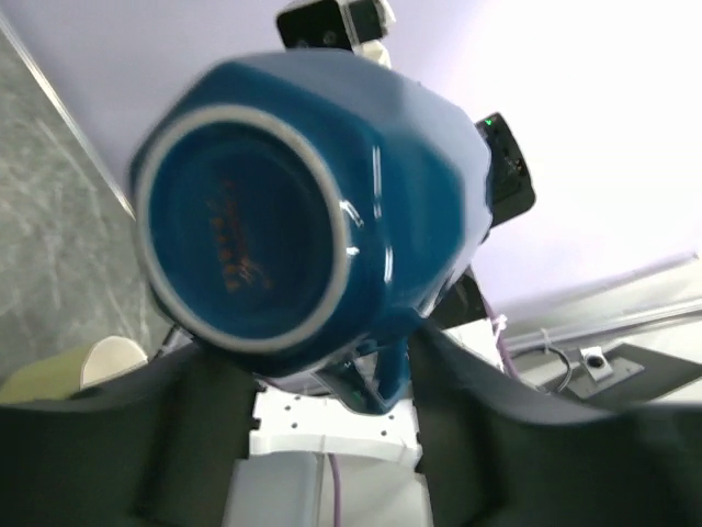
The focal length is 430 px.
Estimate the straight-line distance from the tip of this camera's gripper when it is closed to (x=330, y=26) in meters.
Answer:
0.183

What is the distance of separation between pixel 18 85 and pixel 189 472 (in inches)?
22.86

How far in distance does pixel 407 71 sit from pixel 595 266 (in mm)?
487

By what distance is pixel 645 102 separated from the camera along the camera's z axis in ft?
1.964

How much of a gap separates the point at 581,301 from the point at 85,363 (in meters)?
0.807

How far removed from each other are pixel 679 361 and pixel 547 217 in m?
0.301

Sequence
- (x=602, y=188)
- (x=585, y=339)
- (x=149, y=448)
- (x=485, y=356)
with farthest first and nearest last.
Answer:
(x=585, y=339) > (x=602, y=188) > (x=485, y=356) > (x=149, y=448)

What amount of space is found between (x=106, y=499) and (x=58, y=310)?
1.571 feet

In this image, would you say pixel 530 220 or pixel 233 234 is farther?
pixel 530 220

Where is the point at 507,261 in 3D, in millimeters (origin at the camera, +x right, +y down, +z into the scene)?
(278, -8, 755)

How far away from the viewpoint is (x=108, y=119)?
597 millimetres

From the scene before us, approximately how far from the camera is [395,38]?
54.7 centimetres

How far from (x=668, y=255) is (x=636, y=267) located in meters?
0.055

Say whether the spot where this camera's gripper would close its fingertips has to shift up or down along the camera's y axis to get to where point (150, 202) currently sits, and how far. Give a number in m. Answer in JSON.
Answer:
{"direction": "up", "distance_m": 0.030}

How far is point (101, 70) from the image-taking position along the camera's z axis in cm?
56.2

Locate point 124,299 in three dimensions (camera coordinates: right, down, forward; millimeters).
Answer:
(-292, 43, 554)

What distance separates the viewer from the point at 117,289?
21.48 inches

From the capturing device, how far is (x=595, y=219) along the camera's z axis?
0.709m

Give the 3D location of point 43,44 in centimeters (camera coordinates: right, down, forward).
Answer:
(-38.9, -28.1, 54.0)

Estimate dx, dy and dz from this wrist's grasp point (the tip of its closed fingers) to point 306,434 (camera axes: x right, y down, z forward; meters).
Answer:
(-0.041, 0.166, 0.319)

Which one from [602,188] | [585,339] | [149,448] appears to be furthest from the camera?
[585,339]

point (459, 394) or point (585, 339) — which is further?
point (585, 339)

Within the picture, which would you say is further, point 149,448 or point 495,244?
point 495,244

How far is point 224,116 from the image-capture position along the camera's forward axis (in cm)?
7.2

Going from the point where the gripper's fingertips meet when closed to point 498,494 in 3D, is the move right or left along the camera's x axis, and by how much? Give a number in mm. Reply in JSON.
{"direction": "right", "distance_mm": 28}

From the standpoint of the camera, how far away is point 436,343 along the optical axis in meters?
0.110

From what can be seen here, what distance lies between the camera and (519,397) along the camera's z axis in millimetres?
76
